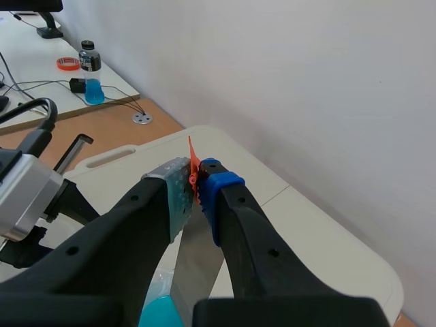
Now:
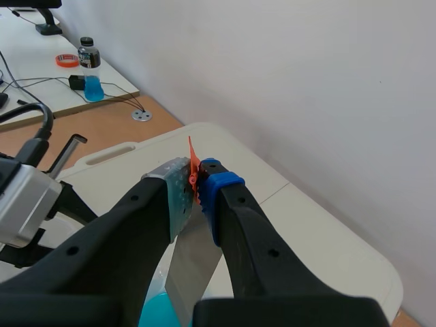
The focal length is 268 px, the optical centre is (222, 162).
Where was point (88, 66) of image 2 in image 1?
[89, 69]
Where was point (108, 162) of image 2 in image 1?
[109, 165]
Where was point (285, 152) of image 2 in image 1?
[285, 155]
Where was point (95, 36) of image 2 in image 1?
[96, 39]
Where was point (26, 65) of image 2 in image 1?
[27, 68]
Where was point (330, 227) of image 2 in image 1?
[331, 230]
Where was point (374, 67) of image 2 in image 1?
[373, 70]
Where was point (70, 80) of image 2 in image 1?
[71, 83]
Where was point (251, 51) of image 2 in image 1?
[251, 55]
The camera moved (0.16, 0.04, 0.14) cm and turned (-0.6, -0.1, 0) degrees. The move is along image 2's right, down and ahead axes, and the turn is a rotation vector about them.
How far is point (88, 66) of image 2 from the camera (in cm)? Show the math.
In image 1: (89, 69)
Lens distortion: small
Without the rotation = (89, 69) rotated by (0.6, 0.1, 0) degrees = (89, 66)
Shift in x = 89 - 88 = 1 px, too small to triangulate
Estimated depth ≈ 90.3 cm
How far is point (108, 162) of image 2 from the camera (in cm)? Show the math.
In image 1: (109, 165)
Lens distortion: small
Without the rotation = (109, 165) rotated by (0.6, 0.1, 0) degrees = (110, 162)
Shift in x = 110 - 108 = 2 px, too small to triangulate
Estimated depth ≈ 51.7 cm
